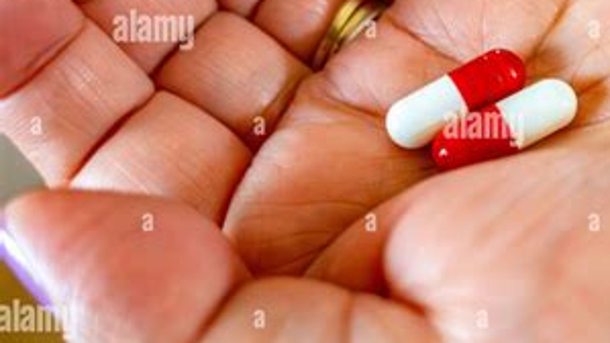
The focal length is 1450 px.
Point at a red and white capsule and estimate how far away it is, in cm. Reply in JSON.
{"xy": [506, 125], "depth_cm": 19.4}
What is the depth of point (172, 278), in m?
0.17
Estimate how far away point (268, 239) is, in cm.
18.6
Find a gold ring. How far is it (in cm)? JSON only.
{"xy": [347, 25], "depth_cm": 21.7}
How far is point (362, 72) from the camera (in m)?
0.21
